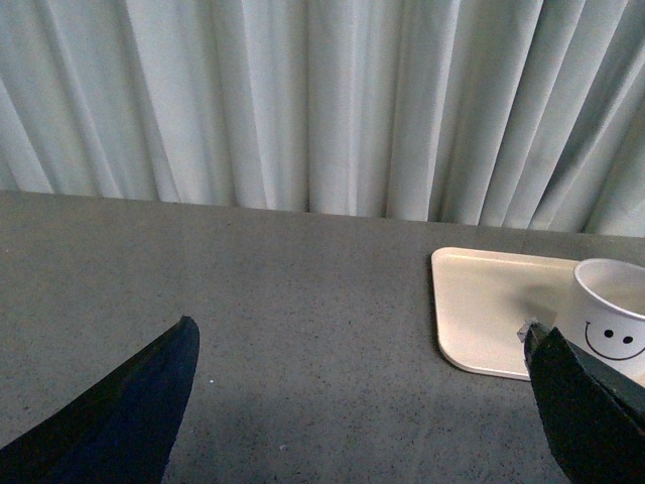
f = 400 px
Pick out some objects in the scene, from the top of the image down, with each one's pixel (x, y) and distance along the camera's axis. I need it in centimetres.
- white curtain: [509, 113]; 55.2 cm
- beige plastic tray: [483, 298]; 49.8 cm
- white smiley face cup: [602, 313]; 35.4 cm

